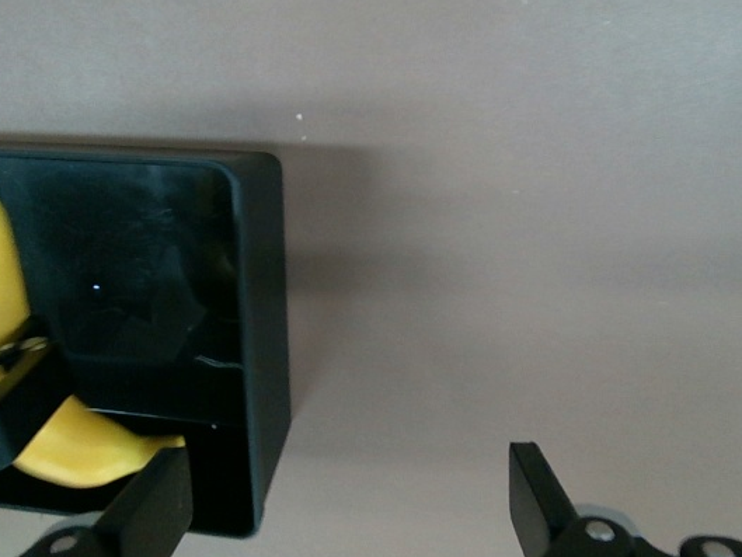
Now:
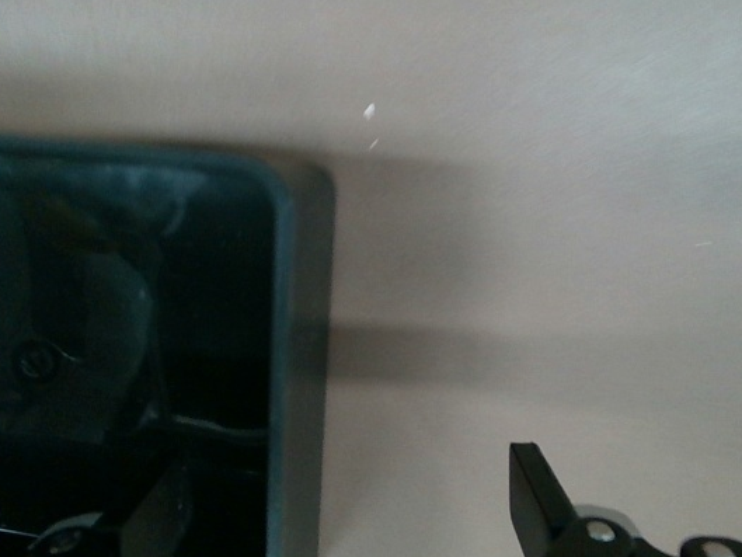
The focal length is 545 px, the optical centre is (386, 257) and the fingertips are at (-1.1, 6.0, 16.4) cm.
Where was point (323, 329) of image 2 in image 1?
[279, 255]
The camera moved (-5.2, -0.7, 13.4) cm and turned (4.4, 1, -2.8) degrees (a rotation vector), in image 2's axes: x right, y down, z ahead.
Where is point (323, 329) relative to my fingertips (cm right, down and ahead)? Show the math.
In image 1: (279, 255)
Lens distortion: small
Without the rotation = (279, 255) rotated by (-4.4, -1, 2.8) degrees = (268, 291)
Disparity in x = 268 - 323 = -55 px
Pixels from centre = 268 - 386 = -118 px
Depth = (focal length * move right - pixels from centre * move ahead) / disparity = (545 * (-5.2) - (-118) * 13.4) / (-55) = (-2834 - (-1581.2)) / (-55) = -1252.8 / (-55) = 22.8 cm
Right of the camera = (x - centre x) * depth / focal length = (323 - 386) * 22.8 / 545 = -2.6 cm
Down from the camera = (y - centre y) * depth / focal length = (329 - 257) * 22.8 / 545 = 3.0 cm
Offset = (right, down, depth) - fingertips = (-2.6, 3.0, 22.8) - (-1.1, 6.0, 16.4) = (-1.5, -3.0, 6.4) cm
Is that point where the fingertips would close? no
